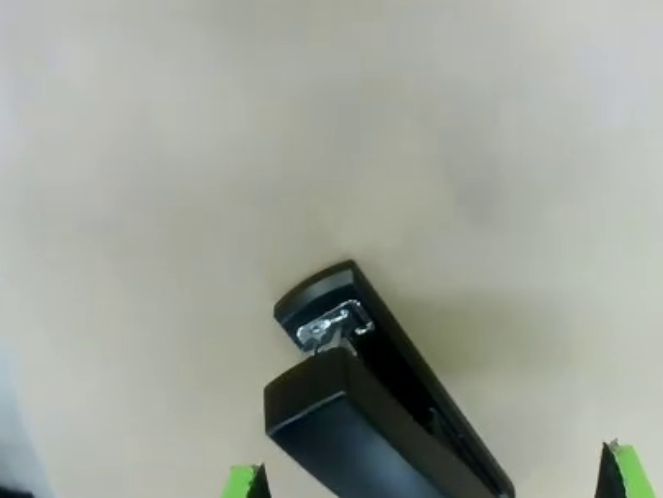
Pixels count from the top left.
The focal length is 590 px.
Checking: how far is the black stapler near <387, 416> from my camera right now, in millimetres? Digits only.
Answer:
152
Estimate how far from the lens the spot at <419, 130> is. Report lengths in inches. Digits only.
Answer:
7.0
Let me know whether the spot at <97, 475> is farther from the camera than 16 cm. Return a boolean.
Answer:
true
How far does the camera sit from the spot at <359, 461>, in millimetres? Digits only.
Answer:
151
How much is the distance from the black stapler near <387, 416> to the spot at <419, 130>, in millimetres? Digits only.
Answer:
86
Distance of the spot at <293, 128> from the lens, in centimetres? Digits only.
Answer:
18.3
